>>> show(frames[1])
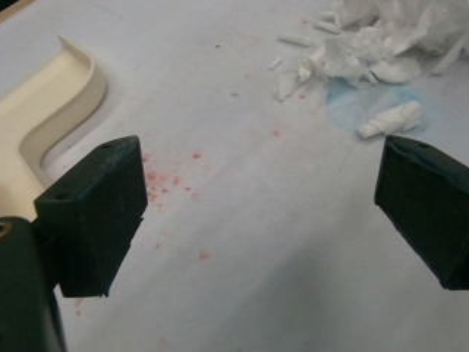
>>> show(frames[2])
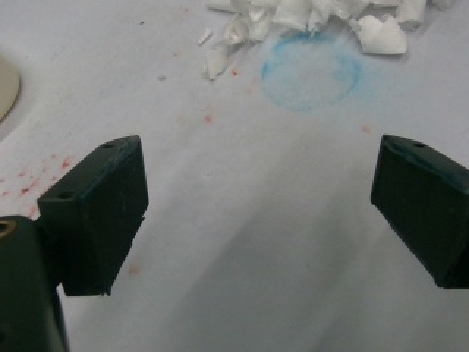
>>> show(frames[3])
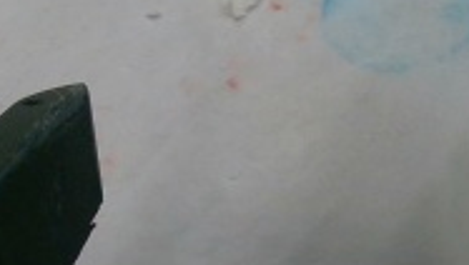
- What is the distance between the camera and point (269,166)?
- ~139 mm
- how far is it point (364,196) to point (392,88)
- ~31 mm
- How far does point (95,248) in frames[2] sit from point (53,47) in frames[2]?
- ~194 mm
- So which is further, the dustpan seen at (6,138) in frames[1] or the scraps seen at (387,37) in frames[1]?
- The dustpan
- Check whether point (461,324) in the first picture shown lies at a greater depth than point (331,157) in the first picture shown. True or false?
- False
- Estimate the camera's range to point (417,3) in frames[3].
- ~150 mm
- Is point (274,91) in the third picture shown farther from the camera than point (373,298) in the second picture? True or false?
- True
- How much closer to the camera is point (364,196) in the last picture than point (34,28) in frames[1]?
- 199 mm
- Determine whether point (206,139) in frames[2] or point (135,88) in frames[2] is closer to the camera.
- Point (206,139) in frames[2]
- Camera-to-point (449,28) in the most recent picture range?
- ~143 mm
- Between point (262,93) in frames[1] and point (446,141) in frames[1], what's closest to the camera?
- Point (446,141) in frames[1]
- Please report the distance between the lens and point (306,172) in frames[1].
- ~154 mm
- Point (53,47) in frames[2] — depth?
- ~216 mm
